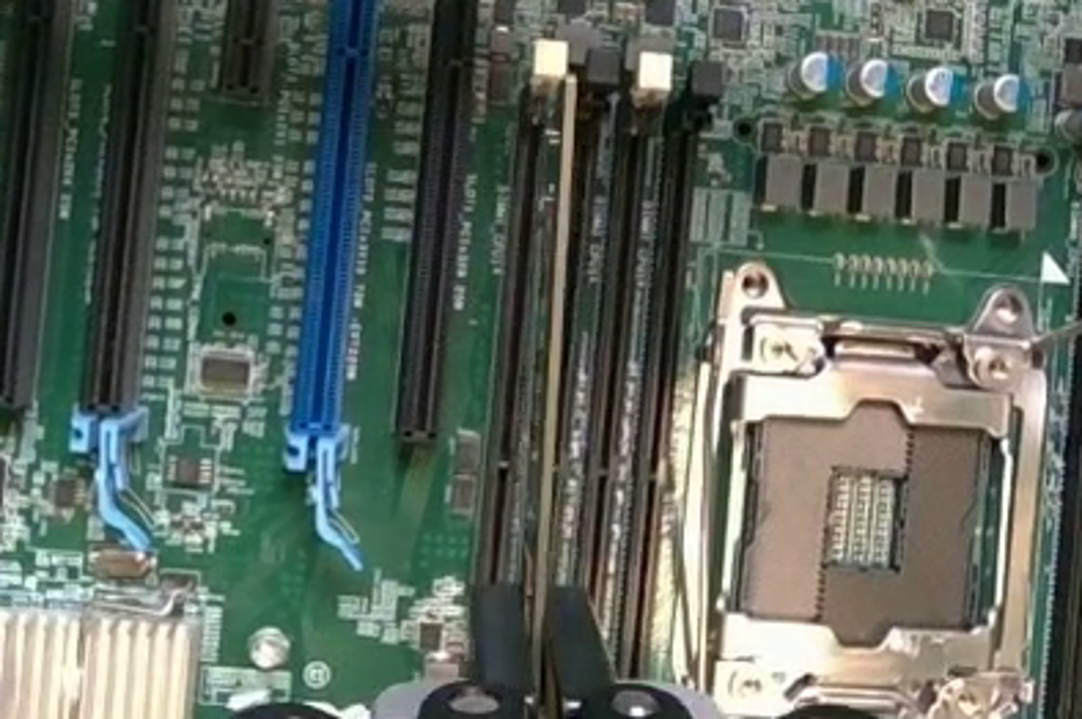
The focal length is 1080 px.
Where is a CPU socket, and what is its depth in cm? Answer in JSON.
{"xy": [866, 489], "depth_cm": 22.8}
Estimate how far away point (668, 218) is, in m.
0.223
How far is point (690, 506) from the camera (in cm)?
22.5
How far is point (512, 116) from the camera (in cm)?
22.6
